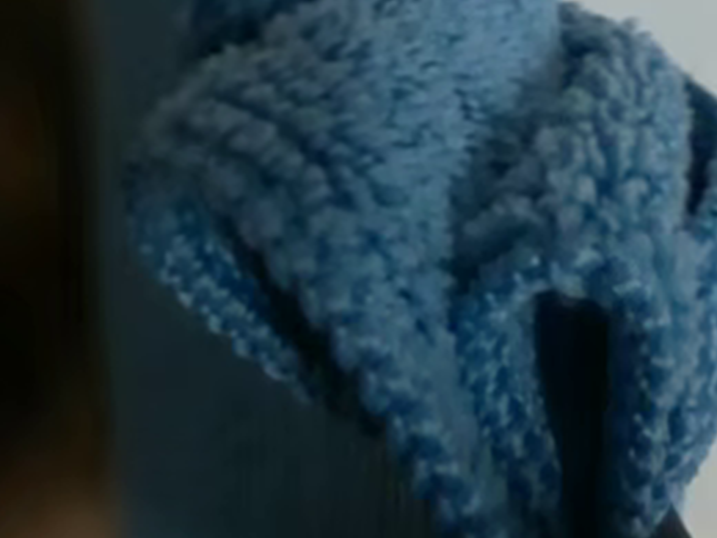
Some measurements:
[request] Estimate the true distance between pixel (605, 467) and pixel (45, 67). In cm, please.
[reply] approximately 13.6 centimetres
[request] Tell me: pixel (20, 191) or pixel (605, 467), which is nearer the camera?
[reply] pixel (605, 467)
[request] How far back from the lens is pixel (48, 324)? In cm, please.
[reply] approximately 18.0 centimetres
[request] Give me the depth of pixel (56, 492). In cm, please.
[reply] approximately 18.6 centimetres
